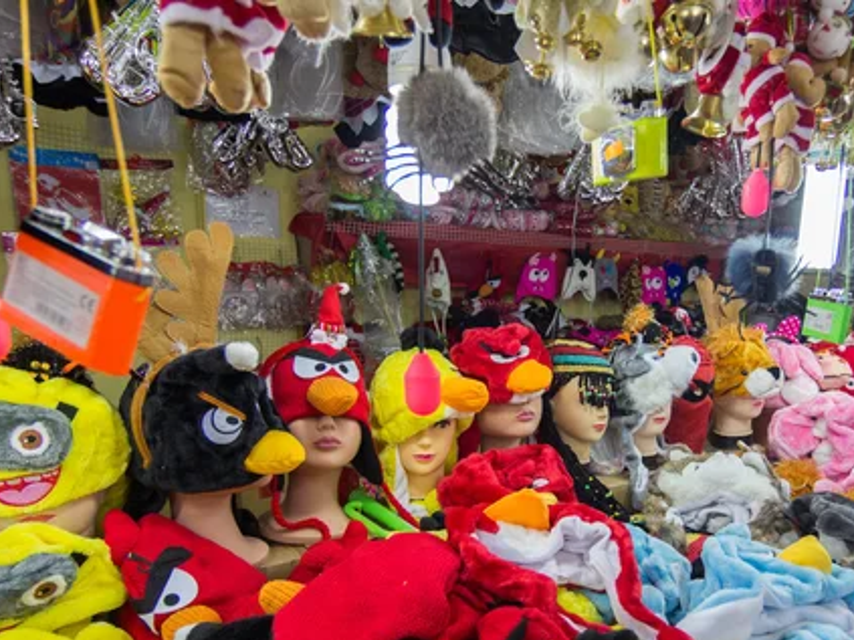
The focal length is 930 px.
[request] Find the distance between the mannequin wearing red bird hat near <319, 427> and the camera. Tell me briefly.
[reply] Maybe 1.63 m.
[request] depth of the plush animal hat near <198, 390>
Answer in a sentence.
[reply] It's roughly 1.42 m from the lens.
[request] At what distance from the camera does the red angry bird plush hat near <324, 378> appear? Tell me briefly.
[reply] Somewhere near 1.61 m.
